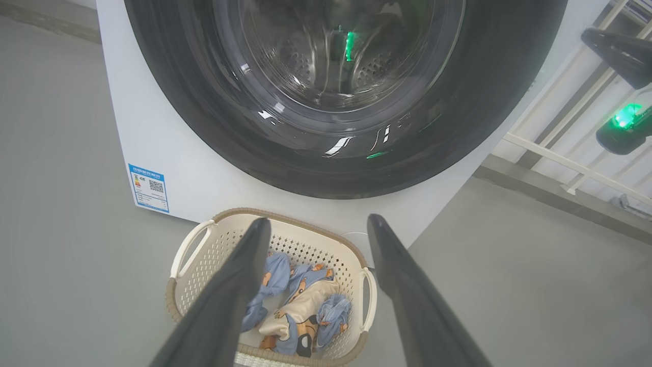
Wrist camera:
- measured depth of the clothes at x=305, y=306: 420 mm
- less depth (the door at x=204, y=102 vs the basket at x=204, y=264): the door
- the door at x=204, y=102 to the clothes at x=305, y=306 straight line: 354 mm
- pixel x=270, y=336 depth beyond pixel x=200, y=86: 67 mm
